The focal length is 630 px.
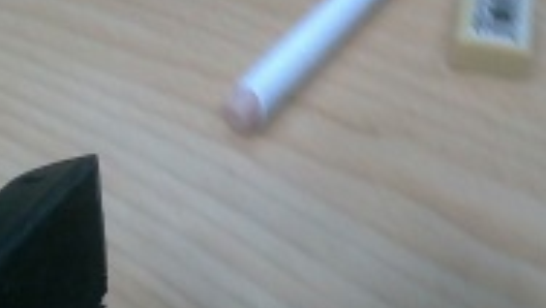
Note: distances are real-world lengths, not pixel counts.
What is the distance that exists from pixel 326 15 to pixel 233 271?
8.5cm

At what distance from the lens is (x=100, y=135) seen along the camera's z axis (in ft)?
0.600

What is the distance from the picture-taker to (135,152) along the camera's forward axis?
17.9cm

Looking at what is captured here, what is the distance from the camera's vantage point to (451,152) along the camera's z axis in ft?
0.579

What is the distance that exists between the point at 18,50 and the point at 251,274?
10.9cm

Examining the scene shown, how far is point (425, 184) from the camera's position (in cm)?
17.1

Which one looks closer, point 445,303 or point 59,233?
point 59,233

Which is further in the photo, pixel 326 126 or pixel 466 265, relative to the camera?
pixel 326 126

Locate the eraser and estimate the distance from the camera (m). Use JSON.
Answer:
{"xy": [498, 21], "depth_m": 0.189}

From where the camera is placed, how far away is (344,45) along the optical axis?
20.2 centimetres

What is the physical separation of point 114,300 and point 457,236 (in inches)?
3.43

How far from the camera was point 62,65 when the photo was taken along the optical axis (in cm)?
20.0

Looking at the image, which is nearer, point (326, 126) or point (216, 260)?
point (216, 260)

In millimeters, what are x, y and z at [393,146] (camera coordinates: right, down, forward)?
(34, -2, 178)

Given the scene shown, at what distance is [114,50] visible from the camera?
0.665ft

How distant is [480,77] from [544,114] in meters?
0.022

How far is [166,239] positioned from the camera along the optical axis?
0.533 ft

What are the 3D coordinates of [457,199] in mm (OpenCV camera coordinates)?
(49, 12, 167)
